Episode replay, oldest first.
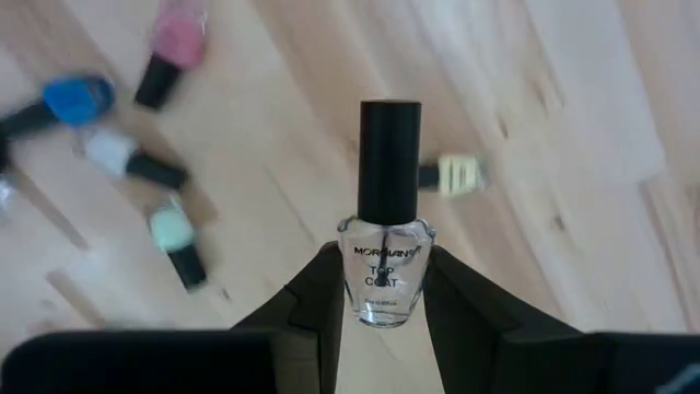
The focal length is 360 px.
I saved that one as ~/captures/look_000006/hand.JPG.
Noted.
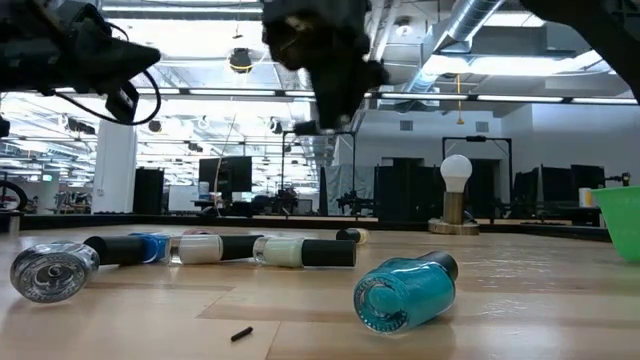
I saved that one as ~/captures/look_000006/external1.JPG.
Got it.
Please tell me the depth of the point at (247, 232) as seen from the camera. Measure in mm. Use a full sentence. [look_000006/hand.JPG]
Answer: The picture puts the point at (247, 232) at a depth of 235 millimetres.
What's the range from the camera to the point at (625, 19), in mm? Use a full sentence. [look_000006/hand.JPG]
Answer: The distance from the camera to the point at (625, 19) is 200 millimetres.
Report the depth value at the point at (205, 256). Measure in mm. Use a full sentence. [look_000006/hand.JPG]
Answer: Looking through the camera, the point at (205, 256) is about 240 millimetres away.
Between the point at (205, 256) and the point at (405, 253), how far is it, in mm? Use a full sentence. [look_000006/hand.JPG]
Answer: The straight-line distance between the point at (405, 253) and the point at (205, 256) is 183 millimetres.
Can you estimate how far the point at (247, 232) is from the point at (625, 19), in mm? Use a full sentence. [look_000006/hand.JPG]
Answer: The estimated distance from the point at (247, 232) to the point at (625, 19) is 260 millimetres.
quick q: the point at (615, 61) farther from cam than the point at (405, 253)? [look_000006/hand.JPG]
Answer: Yes
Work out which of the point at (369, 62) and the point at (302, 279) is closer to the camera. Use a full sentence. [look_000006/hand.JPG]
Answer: Of the point at (369, 62) and the point at (302, 279), the shallower in depth is the point at (302, 279).
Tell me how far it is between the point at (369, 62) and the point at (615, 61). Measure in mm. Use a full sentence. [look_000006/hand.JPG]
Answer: The distance separating the point at (369, 62) and the point at (615, 61) is roughly 146 millimetres.
